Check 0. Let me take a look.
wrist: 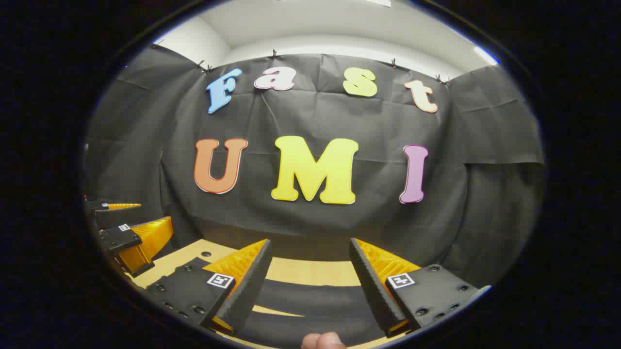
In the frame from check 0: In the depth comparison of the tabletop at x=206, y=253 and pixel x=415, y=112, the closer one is the tabletop at x=206, y=253.
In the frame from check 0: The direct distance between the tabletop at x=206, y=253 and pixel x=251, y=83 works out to 104.9 centimetres.
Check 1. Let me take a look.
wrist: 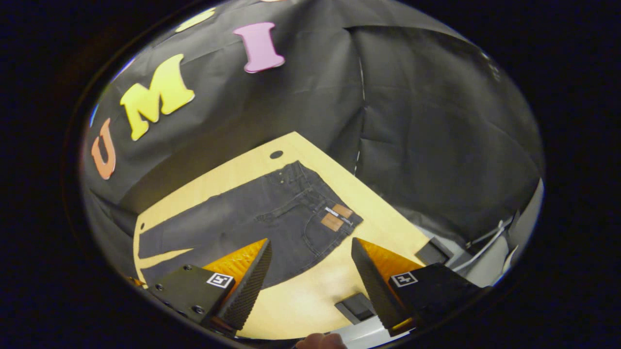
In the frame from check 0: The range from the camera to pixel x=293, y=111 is 66.4 centimetres.
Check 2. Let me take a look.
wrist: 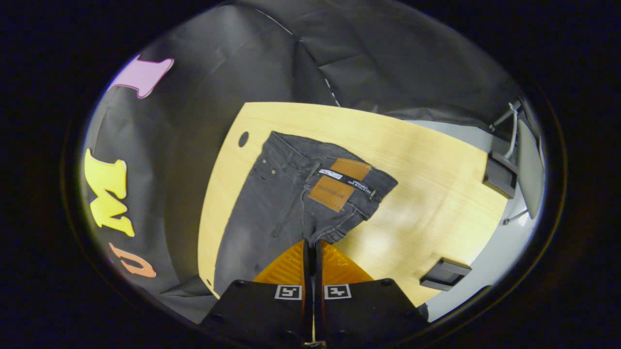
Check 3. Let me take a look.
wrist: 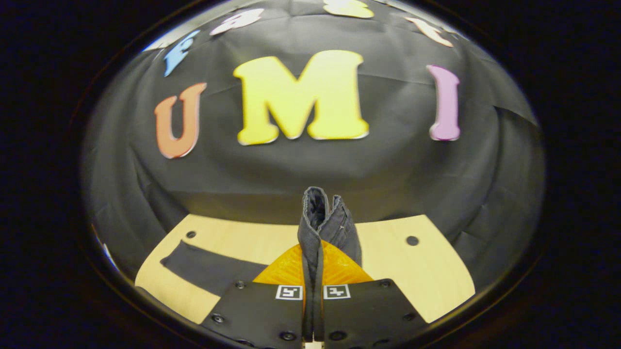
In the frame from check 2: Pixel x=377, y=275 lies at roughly 18.4 centimetres from the camera.
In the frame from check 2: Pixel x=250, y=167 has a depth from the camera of 39.1 centimetres.
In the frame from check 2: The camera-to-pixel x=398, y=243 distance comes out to 18.3 centimetres.
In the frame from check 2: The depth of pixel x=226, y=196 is 43.6 centimetres.
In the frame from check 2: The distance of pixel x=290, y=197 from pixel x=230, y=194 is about 25.0 centimetres.
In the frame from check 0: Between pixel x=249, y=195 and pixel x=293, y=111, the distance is 48.8 centimetres.
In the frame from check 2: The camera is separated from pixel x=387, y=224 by 19.8 centimetres.
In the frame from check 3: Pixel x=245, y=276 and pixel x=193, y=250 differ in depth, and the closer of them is pixel x=245, y=276.
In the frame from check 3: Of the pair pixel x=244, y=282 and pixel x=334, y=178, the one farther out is pixel x=334, y=178.
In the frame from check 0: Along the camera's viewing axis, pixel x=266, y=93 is 65.9 centimetres out.
